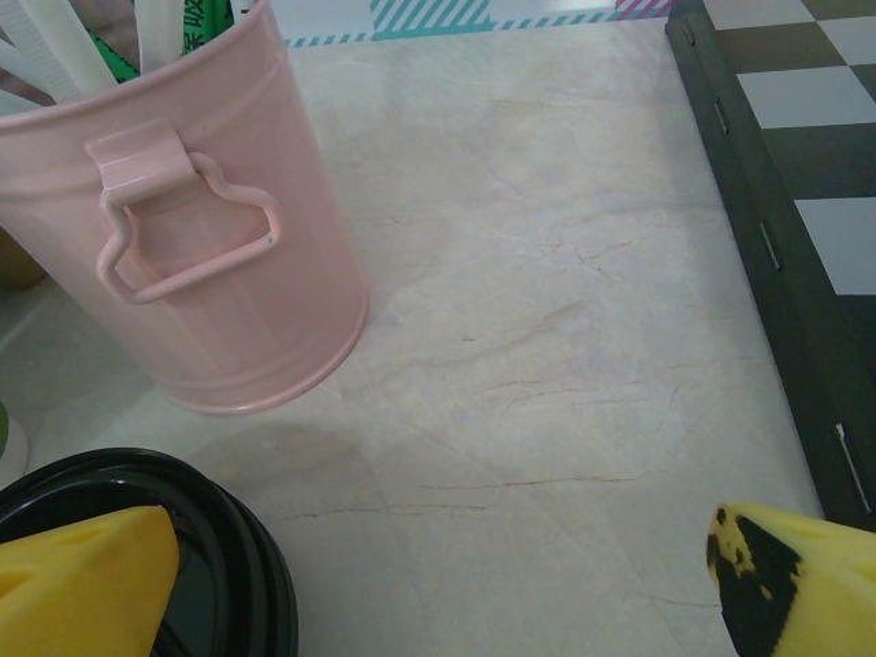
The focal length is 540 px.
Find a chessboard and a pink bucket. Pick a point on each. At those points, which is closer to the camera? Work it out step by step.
Chessboard: at (808, 164), depth ≈ 17.6 cm
Pink bucket: at (205, 247), depth ≈ 13.9 cm
Compare the depths: 13.9 < 17.6
Closer: pink bucket
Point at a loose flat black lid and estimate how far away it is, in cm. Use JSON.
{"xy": [136, 479], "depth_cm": 13.0}
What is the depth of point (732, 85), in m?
0.213
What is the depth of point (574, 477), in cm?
16.3
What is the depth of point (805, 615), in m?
0.069
